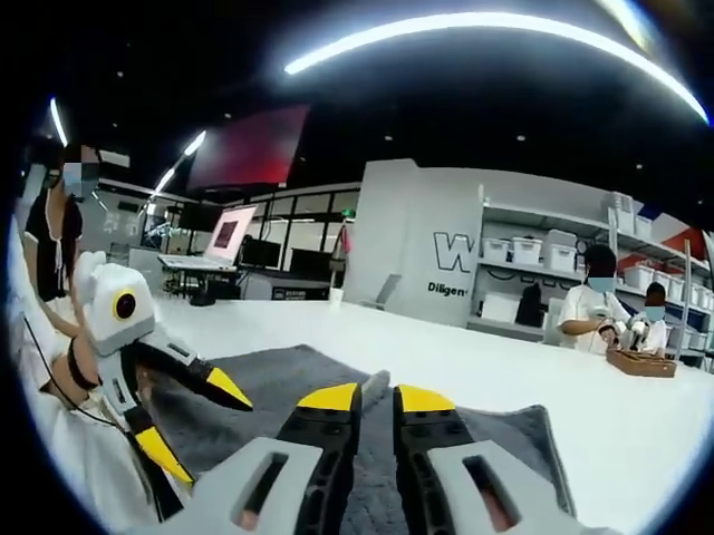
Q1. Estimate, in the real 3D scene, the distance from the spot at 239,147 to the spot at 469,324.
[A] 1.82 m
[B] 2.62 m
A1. B

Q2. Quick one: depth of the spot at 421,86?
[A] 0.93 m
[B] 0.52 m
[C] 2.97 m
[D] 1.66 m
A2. D

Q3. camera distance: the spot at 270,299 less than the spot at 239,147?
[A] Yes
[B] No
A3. B

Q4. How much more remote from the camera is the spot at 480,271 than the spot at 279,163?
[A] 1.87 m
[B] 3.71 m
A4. A

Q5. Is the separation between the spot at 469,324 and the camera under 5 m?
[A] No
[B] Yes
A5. B

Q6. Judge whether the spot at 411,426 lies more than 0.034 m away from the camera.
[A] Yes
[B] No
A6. A

